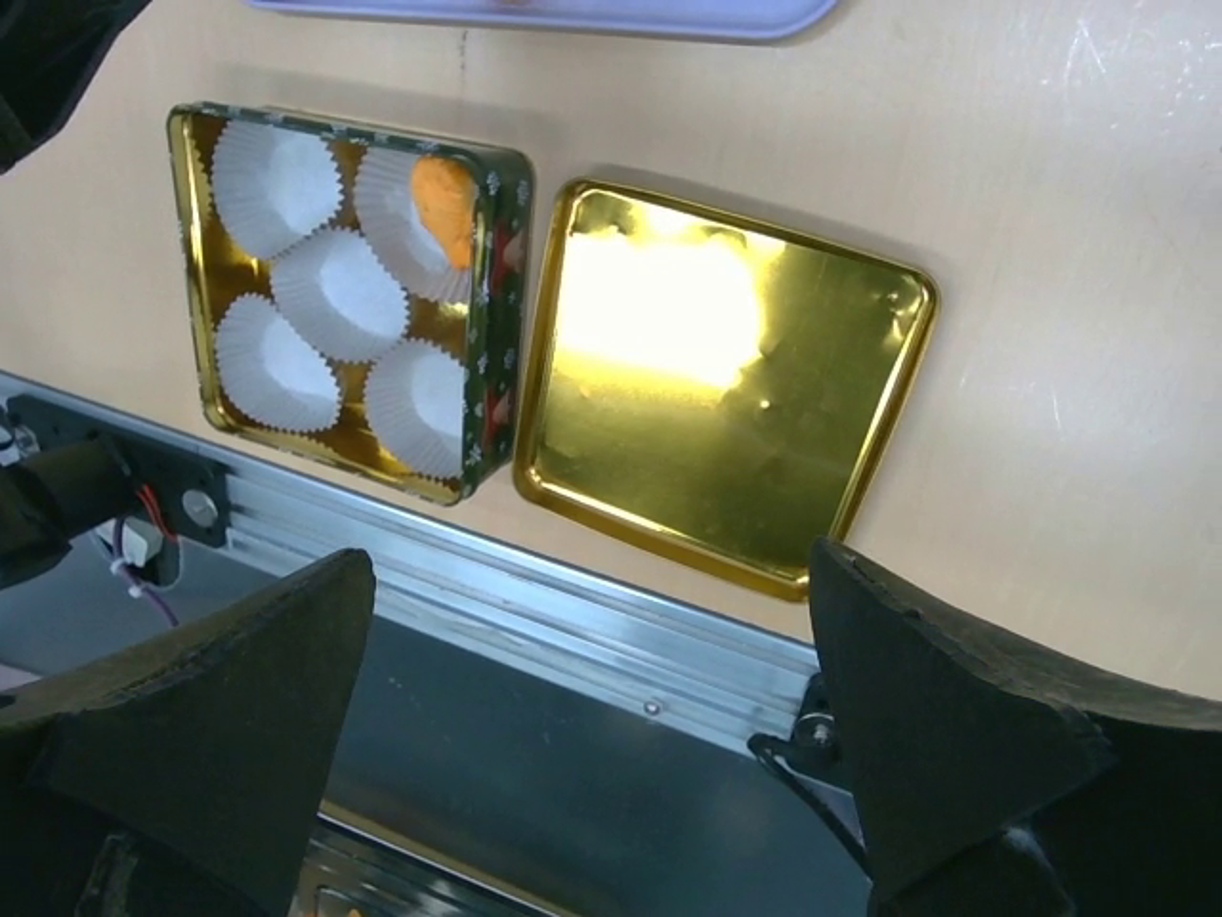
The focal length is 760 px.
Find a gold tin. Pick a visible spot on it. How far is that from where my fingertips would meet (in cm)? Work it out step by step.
Where the fingertips would meet: pixel (587, 562), depth: about 14.9 cm
Gold tin: pixel (722, 358), depth: about 35.7 cm
Forward = object depth - fingertip depth = 35.7 - 14.9 = 20.8 cm
Right of the fingertips: about 5.6 cm
Down from the fingertips: about -6.9 cm
Total distance = sqrt(forward^2 + right^2 + down^2) = sqrt(20.8^2 + 5.6^2 + (-6.9)^2) = 22.6 cm
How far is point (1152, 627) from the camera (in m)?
0.336
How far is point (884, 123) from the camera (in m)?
0.296
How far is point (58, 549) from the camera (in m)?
0.481
